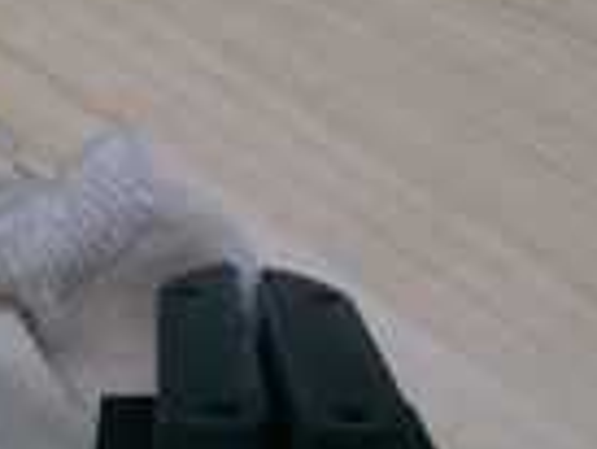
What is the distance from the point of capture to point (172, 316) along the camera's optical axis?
9.1 centimetres

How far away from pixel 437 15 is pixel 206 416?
5.83 inches

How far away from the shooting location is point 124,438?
0.080 metres

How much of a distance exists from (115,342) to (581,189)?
10.3 cm

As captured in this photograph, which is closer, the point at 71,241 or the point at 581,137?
the point at 71,241

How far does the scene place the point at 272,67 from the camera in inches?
7.48

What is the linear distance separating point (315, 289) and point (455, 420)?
5.6cm

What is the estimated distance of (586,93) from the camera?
198 millimetres

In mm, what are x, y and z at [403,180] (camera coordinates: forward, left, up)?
(176, -18, 7)

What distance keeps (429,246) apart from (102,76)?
69 millimetres

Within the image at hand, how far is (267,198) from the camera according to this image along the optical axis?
0.168 metres

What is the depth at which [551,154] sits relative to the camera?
186 millimetres

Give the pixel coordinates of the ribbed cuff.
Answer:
(6, 207)

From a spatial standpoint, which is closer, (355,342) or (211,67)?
(355,342)

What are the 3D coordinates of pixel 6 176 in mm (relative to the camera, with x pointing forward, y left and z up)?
(160, 50, 8)

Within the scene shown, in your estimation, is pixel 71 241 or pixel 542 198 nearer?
pixel 71 241

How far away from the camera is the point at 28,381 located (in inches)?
4.12

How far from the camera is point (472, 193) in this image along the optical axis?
0.578 ft
